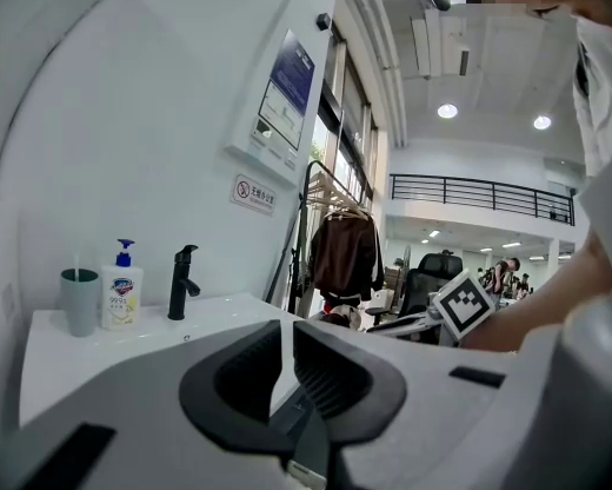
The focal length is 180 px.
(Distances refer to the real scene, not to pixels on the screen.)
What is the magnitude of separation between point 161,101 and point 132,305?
0.53 meters

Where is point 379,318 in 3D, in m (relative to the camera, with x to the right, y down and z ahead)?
(0.557, 0.553, 1.255)

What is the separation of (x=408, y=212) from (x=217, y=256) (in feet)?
18.28

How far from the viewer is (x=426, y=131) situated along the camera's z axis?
4402 mm

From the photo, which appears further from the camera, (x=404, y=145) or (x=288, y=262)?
(x=404, y=145)

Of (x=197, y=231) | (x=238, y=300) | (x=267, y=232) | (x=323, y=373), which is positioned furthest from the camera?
(x=267, y=232)

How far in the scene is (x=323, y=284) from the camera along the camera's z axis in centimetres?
156.1

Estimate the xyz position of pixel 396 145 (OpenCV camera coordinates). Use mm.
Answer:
(2979, -3163, 5003)

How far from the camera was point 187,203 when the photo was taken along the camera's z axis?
1.513 feet

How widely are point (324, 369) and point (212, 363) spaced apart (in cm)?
5.3

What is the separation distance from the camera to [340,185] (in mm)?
1329

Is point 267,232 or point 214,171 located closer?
point 214,171

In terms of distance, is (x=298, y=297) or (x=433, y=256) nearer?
(x=298, y=297)

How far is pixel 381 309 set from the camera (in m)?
1.28

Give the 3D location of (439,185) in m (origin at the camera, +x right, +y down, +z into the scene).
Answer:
(4.062, -1.725, 4.585)

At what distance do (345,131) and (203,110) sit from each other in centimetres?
213.3

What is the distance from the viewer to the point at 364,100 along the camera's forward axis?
130.99 inches

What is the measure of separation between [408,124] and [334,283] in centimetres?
580.4

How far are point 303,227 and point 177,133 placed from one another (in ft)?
2.17

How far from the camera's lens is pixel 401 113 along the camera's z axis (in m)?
3.75

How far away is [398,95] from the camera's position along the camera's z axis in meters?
3.25

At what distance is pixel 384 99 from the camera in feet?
10.74

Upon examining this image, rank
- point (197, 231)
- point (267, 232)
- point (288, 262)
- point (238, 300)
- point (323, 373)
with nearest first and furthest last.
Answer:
point (323, 373) < point (197, 231) < point (238, 300) < point (267, 232) < point (288, 262)
